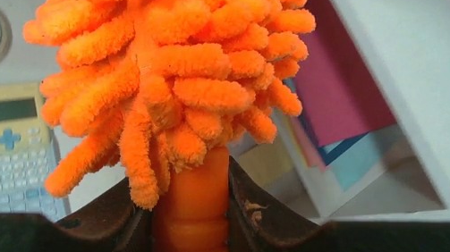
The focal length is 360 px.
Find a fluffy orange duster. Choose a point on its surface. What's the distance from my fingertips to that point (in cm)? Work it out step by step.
Where the fingertips would meet: pixel (192, 160), depth ~ 14.9 cm
Fluffy orange duster: pixel (175, 21), depth ~ 8.2 cm
Ahead = object depth - fingertip depth = 8.2 - 14.9 = -6.7 cm
Right of the fingertips ~ -0.3 cm
Down from the fingertips ~ -4.0 cm
Straight-line distance = sqrt(ahead**2 + right**2 + down**2) = sqrt((-6.7)**2 + (-0.3)**2 + (-4.0)**2) = 7.8 cm
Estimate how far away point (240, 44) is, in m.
0.09
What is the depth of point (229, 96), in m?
0.08
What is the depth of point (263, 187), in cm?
47.0
